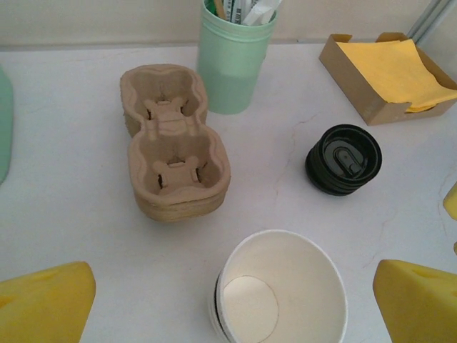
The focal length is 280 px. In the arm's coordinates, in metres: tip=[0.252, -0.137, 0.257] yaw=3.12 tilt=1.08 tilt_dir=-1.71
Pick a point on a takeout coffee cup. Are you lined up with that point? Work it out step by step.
Takeout coffee cup: at (278, 292)
Going straight down, the gripper lands at: (187, 339)
Offset right in the picture ≈ 0.086 m
Offset up in the picture ≈ 0.039 m
Picture right, in the arm's axes = (cos(yaw), sin(yaw)) = (cos(3.12), sin(3.12)) = (-1.000, 0.022)
Picture up, in the arm's axes = (-sin(yaw), cos(yaw)) = (-0.022, -1.000)
Move = offset right * picture right + offset up * picture up = 0.086 * (-1.000, 0.022) + 0.039 * (-0.022, -1.000) = (-0.087, -0.037) m
Goal = tip + move = (0.252, -0.137) + (-0.087, -0.037) = (0.165, -0.174) m
Distance to move = sqrt((-0.087)^2 + (-0.037)^2) = 0.095 m
Lined up (within 0.02 m)? 0.095 >= 0.02, so no
